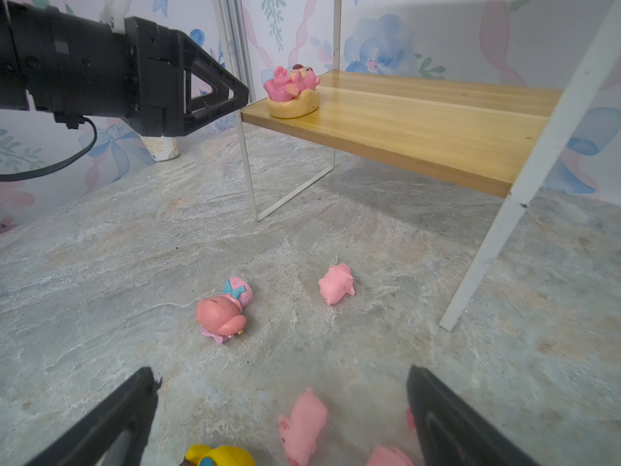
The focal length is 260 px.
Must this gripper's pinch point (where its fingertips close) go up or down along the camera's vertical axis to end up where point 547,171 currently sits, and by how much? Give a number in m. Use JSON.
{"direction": "up", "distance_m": 0.083}

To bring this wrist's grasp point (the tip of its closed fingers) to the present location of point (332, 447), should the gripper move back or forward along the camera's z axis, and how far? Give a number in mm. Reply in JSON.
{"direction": "forward", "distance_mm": 115}

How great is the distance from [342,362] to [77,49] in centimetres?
30.2

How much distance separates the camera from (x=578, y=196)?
0.435 m

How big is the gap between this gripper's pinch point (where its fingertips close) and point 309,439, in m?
0.131

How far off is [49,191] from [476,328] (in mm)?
767

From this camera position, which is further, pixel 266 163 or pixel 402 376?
pixel 266 163

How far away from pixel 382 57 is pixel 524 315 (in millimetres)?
473

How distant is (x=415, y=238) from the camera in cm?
37.8

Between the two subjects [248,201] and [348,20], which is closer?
[248,201]

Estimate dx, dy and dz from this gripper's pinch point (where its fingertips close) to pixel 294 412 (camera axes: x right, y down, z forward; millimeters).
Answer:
(-5, 79, 108)

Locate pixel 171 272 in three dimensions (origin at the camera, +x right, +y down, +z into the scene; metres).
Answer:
(-0.193, 0.051, 0.342)

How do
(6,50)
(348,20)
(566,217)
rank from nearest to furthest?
(6,50) < (566,217) < (348,20)

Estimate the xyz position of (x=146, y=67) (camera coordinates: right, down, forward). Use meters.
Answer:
(-0.108, -0.102, 0.162)

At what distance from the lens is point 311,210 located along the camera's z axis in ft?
1.413

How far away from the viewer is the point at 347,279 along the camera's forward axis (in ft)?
0.971

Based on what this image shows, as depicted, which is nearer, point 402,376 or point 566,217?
point 402,376

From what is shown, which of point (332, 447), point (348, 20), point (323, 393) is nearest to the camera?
point (332, 447)

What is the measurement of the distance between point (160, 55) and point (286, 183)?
1.098ft

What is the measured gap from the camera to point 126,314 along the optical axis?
297mm

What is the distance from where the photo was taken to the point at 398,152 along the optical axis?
0.706 feet

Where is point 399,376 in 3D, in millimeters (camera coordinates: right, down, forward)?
(80, 122, 248)

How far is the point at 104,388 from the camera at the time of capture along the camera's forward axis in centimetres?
23.7

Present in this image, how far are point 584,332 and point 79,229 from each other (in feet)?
2.262

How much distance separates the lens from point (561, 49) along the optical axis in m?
0.395

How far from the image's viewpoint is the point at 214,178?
52.3 cm

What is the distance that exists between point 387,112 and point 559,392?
275 millimetres
